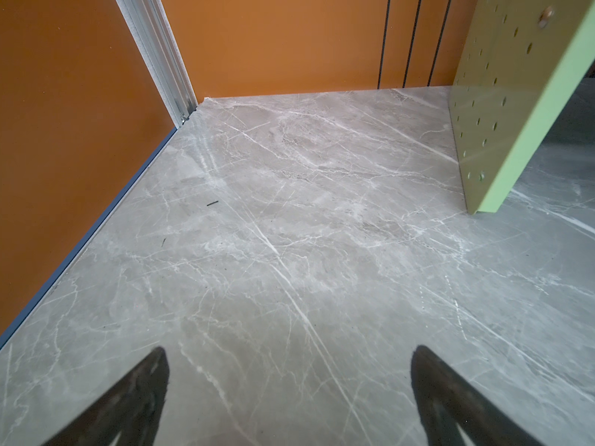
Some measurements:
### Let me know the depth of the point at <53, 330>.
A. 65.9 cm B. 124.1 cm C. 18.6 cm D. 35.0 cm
C

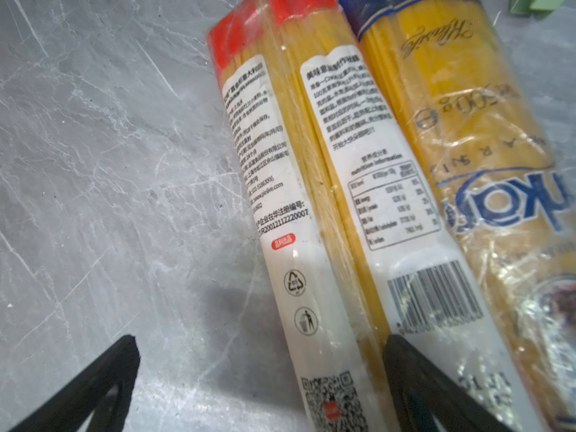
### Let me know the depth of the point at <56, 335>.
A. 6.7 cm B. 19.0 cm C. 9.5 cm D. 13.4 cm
D

